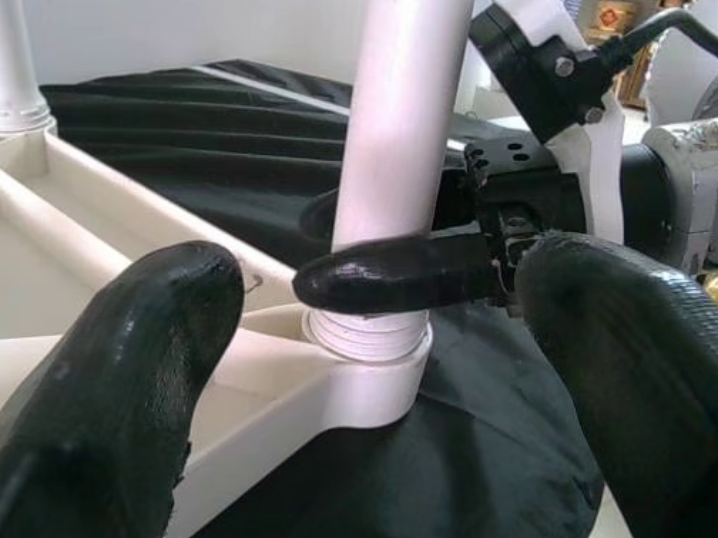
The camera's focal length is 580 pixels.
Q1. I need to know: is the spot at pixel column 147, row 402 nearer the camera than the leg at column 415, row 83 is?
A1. Yep.

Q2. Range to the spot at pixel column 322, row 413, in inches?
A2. 10 in.

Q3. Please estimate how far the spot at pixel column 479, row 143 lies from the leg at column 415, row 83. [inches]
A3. 2 in.

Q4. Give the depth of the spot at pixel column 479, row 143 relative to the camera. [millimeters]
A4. 230 mm.

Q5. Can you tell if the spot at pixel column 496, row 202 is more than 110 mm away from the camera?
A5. Yep.

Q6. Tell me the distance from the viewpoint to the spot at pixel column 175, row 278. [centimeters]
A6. 8 cm.

